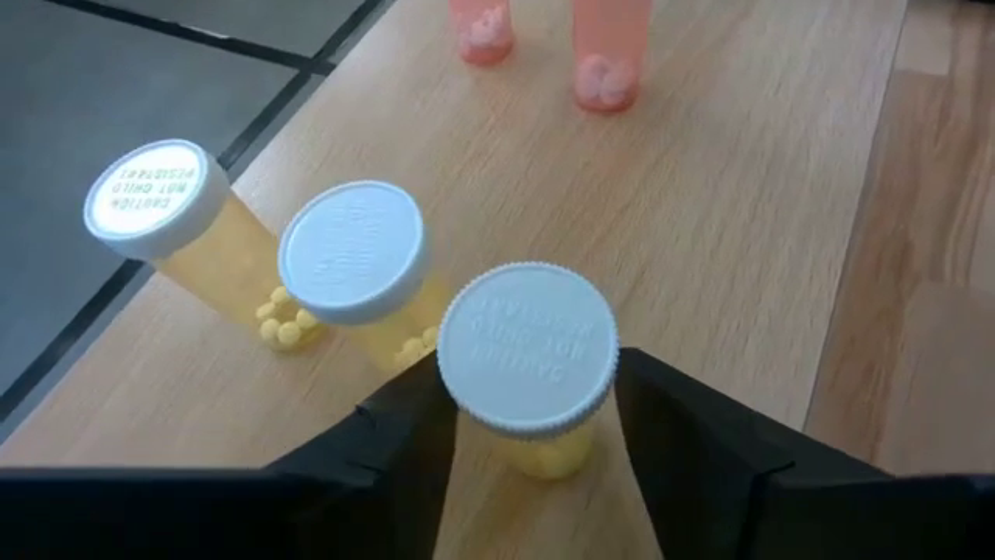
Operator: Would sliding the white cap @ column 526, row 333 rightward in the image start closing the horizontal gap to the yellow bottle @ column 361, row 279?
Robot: no
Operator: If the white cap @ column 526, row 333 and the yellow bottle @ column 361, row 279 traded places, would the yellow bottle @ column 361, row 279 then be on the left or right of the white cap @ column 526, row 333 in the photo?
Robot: right
